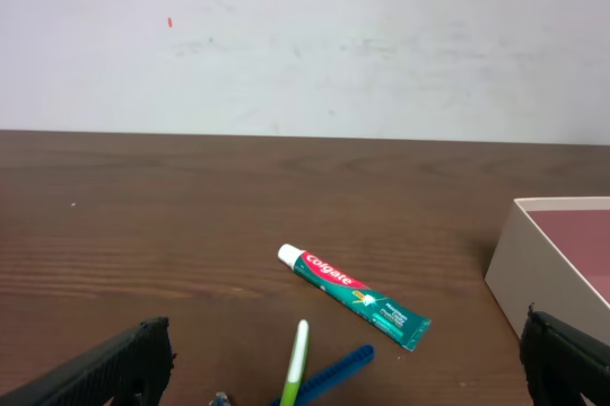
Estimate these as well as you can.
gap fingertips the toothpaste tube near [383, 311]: 20.6 cm
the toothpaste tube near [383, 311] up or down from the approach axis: down
